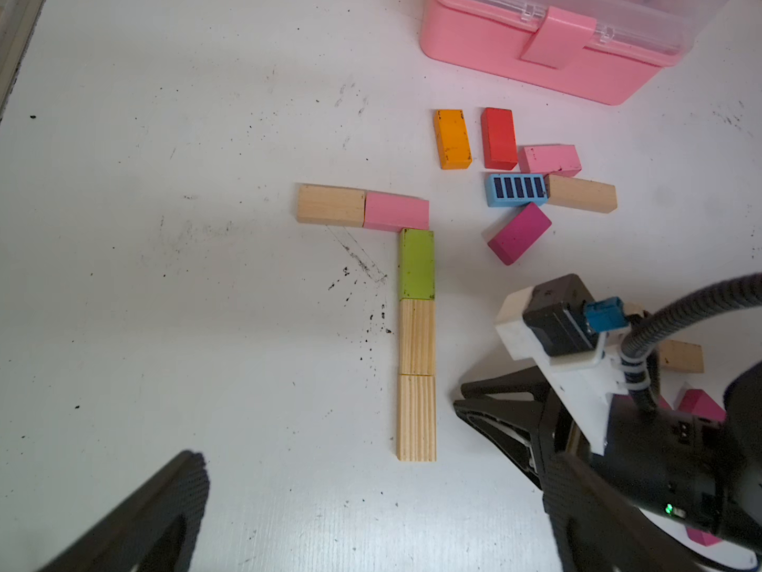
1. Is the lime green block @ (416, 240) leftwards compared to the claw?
nope
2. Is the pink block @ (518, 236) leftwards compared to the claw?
nope
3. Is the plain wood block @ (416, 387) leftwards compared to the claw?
nope
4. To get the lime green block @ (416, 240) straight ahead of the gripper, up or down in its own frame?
Move down.
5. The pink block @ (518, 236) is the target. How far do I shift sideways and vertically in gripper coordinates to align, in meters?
It's 0.132 meters right and 0.034 meters down.
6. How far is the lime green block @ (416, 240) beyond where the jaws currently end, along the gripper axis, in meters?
That'd be 0.229 meters.
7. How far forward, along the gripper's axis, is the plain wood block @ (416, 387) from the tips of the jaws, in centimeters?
Approx. 15.0 centimeters.
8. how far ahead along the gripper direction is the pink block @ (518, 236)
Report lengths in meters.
That'd be 0.246 meters.
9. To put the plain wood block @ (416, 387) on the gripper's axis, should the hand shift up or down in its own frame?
You'd move down.
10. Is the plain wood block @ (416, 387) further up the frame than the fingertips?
Yep.
